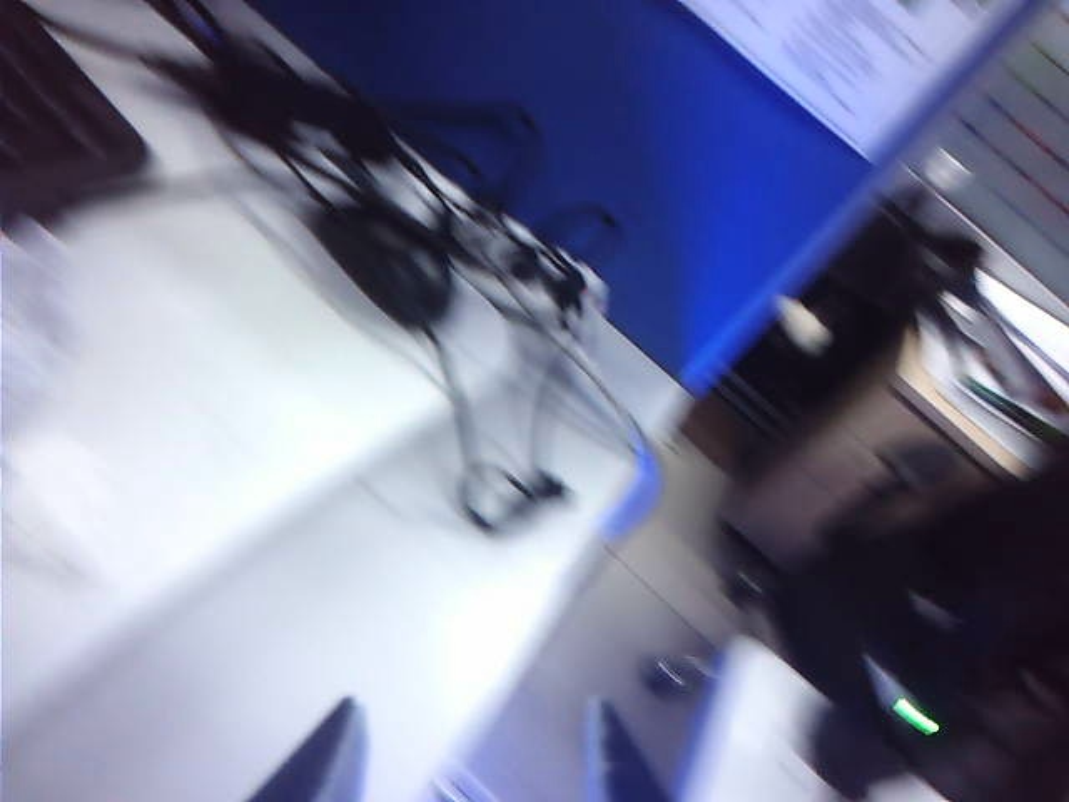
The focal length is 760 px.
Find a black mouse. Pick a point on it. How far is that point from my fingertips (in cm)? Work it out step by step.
Where the fingertips would meet: pixel (474, 707), depth ~ 9.5 cm
Black mouse: pixel (398, 263), depth ~ 44.8 cm
Ahead = object depth - fingertip depth = 44.8 - 9.5 = 35.3 cm
Right of the fingertips ~ -8.0 cm
Down from the fingertips ~ -12.1 cm
Total distance = sqrt(ahead**2 + right**2 + down**2) = sqrt(35.3**2 + (-8.0)**2 + (-12.1)**2) = 38.2 cm
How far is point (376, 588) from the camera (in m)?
0.406
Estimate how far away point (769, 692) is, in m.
0.519
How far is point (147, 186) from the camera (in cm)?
42.7
